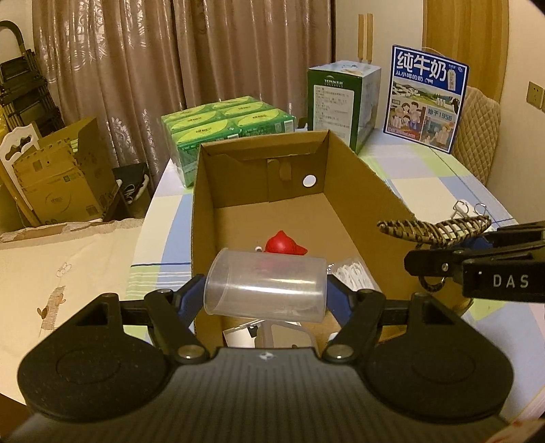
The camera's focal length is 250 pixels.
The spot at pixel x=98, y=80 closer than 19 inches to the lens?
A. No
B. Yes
A. No
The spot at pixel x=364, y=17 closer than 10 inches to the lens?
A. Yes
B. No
B. No
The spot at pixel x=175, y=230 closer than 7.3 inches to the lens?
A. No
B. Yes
A. No
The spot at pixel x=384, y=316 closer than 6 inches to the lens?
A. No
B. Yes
B. Yes
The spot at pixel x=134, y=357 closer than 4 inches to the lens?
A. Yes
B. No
A. Yes
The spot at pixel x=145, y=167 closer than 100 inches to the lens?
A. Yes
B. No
A. Yes
